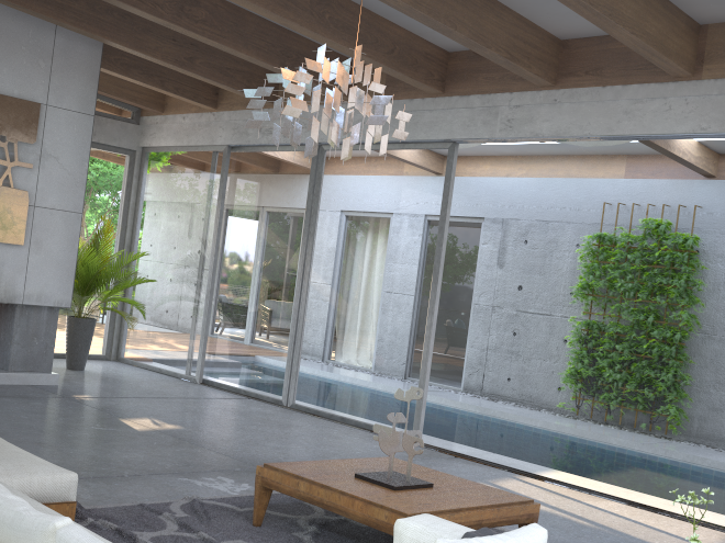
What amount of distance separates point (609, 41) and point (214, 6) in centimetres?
329

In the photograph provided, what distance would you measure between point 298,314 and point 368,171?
1.68 metres

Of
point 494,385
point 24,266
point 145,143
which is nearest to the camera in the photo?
point 24,266

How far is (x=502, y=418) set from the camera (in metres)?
11.9

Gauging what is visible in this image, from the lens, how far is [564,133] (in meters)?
7.80

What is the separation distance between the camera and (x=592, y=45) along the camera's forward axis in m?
7.67

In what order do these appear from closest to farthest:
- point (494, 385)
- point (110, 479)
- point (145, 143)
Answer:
point (110, 479) → point (145, 143) → point (494, 385)

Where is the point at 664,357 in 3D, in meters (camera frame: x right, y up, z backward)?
(3.52, -1.00, -11.42)

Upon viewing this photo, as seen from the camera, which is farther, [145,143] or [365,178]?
[145,143]

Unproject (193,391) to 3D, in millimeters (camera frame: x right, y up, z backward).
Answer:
(-1805, -1282, -10375)

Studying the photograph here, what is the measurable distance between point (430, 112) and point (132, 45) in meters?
2.86

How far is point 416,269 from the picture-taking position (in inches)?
353

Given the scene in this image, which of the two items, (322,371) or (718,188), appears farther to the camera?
(718,188)

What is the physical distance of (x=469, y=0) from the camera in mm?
7062

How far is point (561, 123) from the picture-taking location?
782 centimetres

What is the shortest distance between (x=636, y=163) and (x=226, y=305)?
539cm

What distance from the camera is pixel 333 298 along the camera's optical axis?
9719 mm

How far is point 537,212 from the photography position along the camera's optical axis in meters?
13.1

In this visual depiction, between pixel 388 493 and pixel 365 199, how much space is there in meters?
5.02

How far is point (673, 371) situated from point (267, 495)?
731 centimetres

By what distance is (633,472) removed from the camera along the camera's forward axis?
357 inches

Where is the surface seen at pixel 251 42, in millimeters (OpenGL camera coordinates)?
(-986, 2027, -8633)

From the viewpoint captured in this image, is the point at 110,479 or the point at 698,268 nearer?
the point at 110,479
